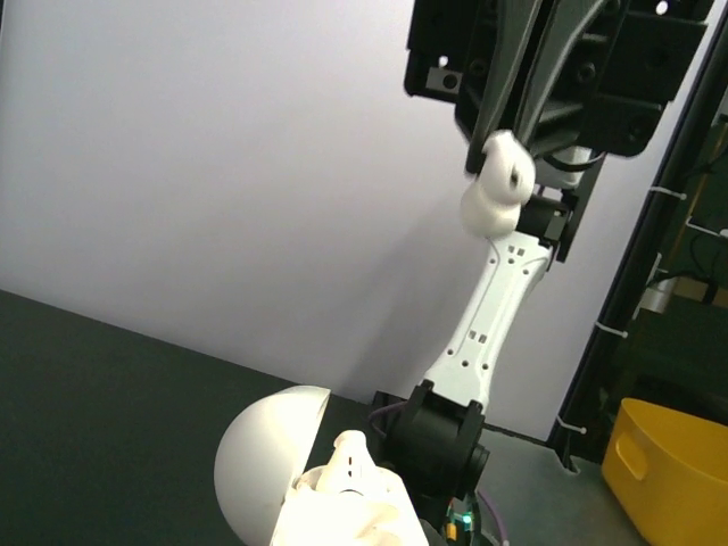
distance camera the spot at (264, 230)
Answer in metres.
0.737
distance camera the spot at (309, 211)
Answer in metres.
0.728
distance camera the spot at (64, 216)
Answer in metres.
0.752
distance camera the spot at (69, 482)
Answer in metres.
0.422
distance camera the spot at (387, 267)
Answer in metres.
0.736
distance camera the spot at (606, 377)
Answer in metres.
0.746
